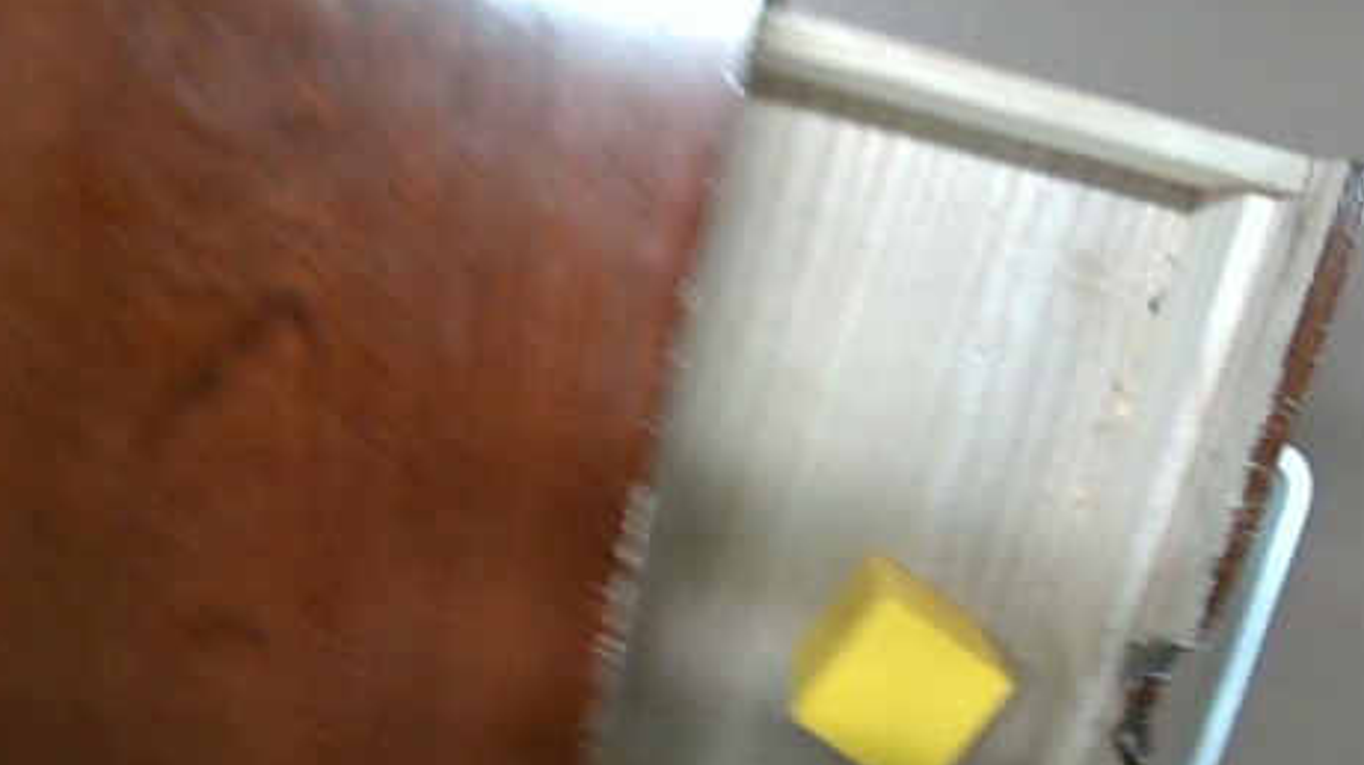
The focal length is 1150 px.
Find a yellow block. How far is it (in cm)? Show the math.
Position in the image: (902, 680)
Endpoints: (820, 623), (976, 735)
Size in the image = sqrt((976 - 820)^2 + (735 - 623)^2) = 192 px
True size: about 6.1 cm
Distance from the camera = focal length * true size / size in the image = 1150 * 6.1 / 192 = 36.5 cm
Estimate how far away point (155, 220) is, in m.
0.290
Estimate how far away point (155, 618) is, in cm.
30.9
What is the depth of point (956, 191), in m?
0.366
